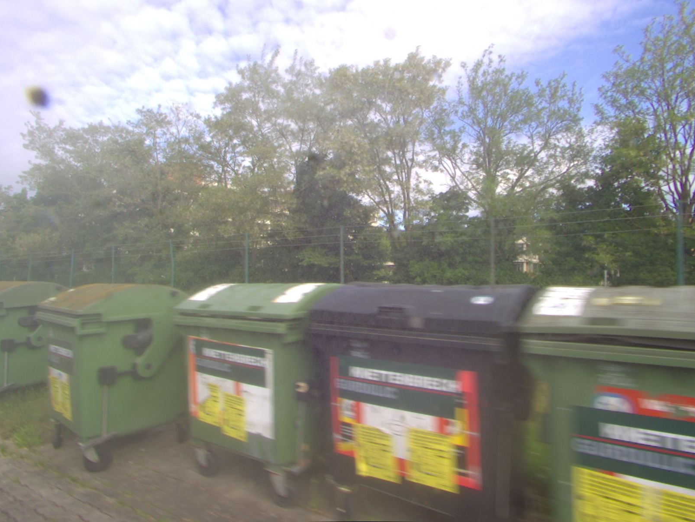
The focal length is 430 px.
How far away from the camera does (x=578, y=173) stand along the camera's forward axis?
18.9 metres

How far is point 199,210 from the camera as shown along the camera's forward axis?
86.9 feet

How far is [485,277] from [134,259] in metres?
27.9

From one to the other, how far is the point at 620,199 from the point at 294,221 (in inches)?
672

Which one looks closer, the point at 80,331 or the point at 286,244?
the point at 80,331

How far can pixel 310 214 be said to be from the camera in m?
24.2

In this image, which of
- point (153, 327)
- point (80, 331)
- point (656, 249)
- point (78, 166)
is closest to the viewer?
point (80, 331)

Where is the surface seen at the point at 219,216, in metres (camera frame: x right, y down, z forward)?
(-7.39, -2.47, 24.99)

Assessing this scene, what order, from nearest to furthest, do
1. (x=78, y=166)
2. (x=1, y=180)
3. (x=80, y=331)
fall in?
1. (x=80, y=331)
2. (x=78, y=166)
3. (x=1, y=180)

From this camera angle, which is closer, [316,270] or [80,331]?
[80,331]

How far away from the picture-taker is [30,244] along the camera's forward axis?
120ft

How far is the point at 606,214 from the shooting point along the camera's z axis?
890 inches

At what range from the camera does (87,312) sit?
3.27m

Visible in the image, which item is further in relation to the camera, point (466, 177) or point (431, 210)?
point (431, 210)

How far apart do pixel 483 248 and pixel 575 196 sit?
608cm

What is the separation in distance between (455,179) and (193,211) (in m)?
16.6

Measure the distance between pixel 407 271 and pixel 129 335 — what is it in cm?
1927

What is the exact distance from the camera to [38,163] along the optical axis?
3622 cm

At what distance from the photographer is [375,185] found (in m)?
20.8

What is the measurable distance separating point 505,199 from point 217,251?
21944 millimetres

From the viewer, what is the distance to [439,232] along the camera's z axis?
22606 millimetres

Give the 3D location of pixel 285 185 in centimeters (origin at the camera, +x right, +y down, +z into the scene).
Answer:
(-307, -358, 2143)

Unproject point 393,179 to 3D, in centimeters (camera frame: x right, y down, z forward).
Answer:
(230, -386, 2113)
